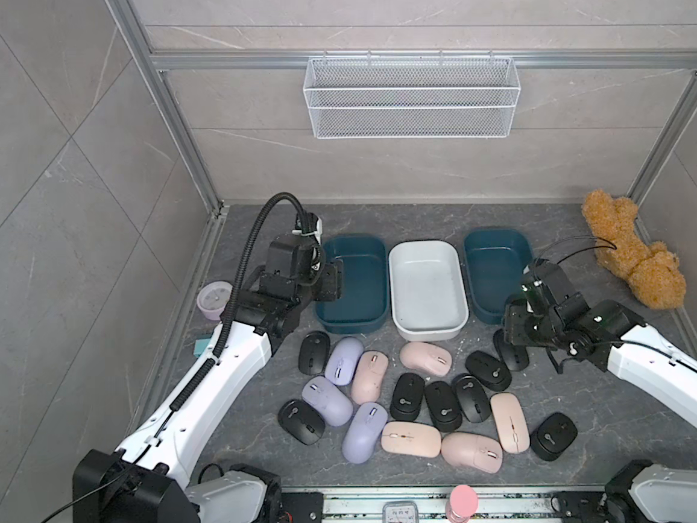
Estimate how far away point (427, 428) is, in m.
0.836
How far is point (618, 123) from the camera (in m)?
1.076
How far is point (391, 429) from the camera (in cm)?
83.2
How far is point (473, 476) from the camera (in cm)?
79.3
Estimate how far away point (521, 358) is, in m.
0.926
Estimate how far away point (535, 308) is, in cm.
64.5
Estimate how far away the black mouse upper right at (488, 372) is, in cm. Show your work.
Actual span ≈ 10.0 cm
Edge pixels: (465, 360), (510, 385)
Span in pixels = √((510 - 465)² + (385 - 360)²) = 51 px
Focal length ≈ 440 px
Depth = focal length × actual span / span in pixels = 440 × 10.0 / 51 = 86.3 cm
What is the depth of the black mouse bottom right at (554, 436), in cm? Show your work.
Actual span ≈ 8.9 cm
Edge pixels: (554, 411), (554, 461)
Span in pixels = 461 - 411 = 50 px
Depth = focal length × actual span / span in pixels = 440 × 8.9 / 50 = 78.3 cm
